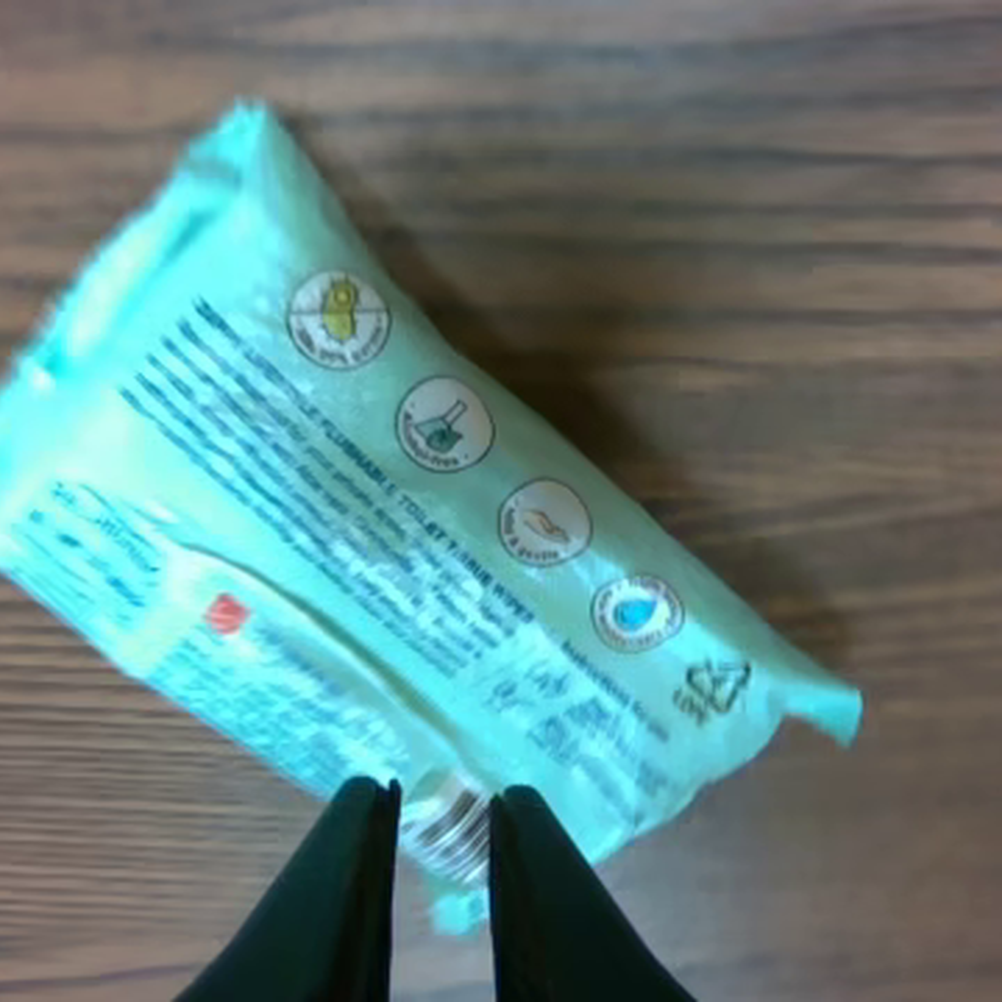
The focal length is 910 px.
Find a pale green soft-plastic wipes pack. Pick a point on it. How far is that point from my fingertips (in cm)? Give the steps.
Where the fingertips would meet: pixel (446, 828), depth ≈ 9.5 cm
Pale green soft-plastic wipes pack: pixel (324, 538), depth ≈ 12.2 cm
Ahead = object depth − fingertip depth = 12.2 − 9.5 = 2.7 cm
Right of the fingertips ≈ -1.7 cm
Down from the fingertips ≈ -2.9 cm
Total distance = √(ahead² + right² + down²) = √(2.7² + (-1.7)² + (-2.9)²) = 4.3 cm
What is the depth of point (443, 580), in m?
0.124
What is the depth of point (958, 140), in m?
0.123
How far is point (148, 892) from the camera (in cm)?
17.7
